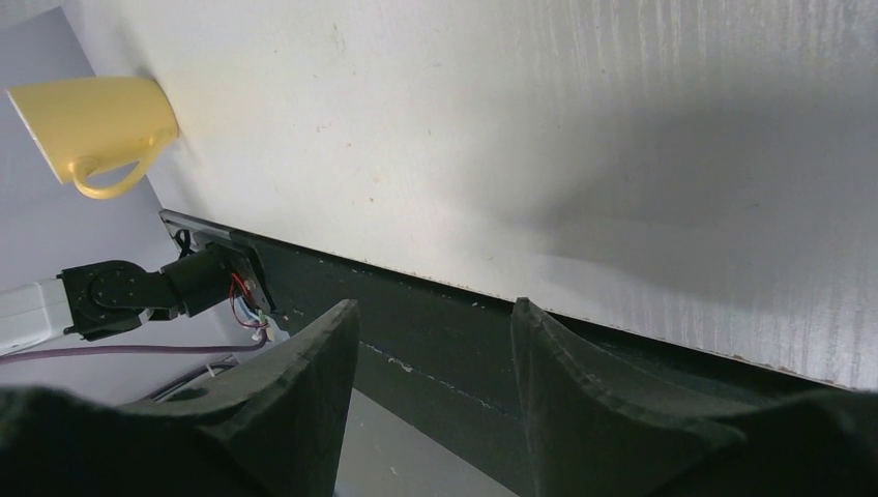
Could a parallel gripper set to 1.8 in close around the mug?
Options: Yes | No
No
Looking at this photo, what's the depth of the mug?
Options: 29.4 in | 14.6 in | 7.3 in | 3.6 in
14.6 in
